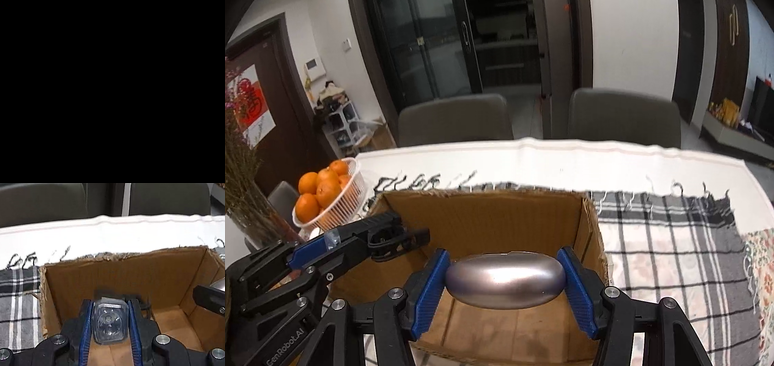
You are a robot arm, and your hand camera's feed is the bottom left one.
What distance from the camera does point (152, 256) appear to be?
227 millimetres

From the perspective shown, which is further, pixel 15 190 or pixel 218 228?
pixel 218 228

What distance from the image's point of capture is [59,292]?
227 mm

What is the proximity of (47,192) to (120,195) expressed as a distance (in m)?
0.987

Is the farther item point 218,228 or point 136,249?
point 218,228

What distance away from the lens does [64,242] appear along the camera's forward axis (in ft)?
1.511

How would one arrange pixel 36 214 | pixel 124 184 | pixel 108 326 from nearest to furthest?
pixel 108 326 → pixel 36 214 → pixel 124 184

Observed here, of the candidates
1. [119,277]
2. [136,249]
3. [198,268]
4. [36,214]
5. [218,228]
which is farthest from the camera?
[218,228]

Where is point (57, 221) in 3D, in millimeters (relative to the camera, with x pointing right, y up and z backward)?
(-170, 161, -535)

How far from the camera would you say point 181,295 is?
31.7cm

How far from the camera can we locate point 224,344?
0.763ft

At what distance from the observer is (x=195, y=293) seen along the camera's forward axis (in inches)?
5.85

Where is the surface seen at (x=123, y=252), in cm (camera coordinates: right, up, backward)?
(2.7, 5.4, -45.2)

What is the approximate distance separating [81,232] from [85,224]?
0.150 ft

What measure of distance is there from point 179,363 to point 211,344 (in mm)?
257

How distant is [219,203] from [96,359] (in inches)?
110.93

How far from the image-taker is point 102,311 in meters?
0.107

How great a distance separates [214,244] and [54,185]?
20.51 inches

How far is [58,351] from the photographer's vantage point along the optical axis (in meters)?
0.074

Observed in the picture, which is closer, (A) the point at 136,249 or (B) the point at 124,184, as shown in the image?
(A) the point at 136,249

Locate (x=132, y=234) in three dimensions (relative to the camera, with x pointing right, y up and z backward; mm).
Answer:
(58, 112, -508)

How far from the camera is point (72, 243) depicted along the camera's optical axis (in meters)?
0.461

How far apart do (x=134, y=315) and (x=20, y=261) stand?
1.249 ft
